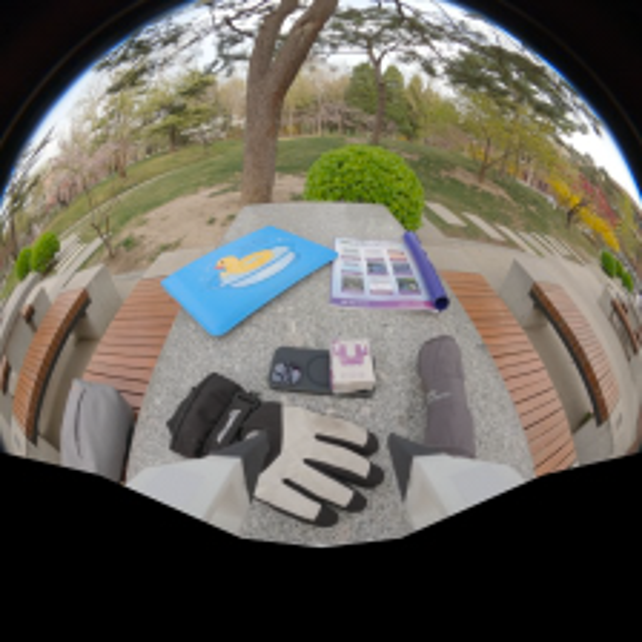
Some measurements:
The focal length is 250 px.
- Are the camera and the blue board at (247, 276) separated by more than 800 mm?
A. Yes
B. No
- B
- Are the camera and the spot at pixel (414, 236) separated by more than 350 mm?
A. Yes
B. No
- A
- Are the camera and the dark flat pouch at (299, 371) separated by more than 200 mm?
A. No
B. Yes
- B
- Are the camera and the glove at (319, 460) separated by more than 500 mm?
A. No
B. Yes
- A
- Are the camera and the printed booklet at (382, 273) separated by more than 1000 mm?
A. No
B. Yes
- A
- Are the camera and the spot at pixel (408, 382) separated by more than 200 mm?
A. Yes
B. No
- A
